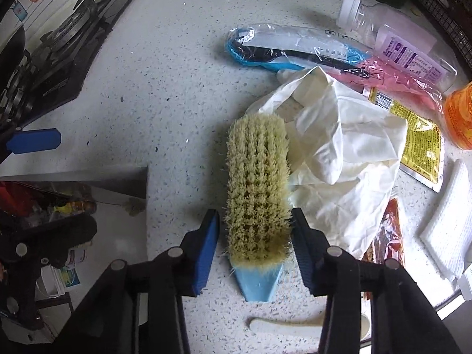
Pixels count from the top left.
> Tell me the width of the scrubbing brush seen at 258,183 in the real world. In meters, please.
0.034m
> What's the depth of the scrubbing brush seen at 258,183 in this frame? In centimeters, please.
10.7cm
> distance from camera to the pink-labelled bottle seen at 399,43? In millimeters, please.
123mm
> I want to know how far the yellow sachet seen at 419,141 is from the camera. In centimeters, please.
13.0cm
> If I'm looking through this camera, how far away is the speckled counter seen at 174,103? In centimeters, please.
15.8cm
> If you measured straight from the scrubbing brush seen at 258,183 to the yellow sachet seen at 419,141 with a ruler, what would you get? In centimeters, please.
15.0cm
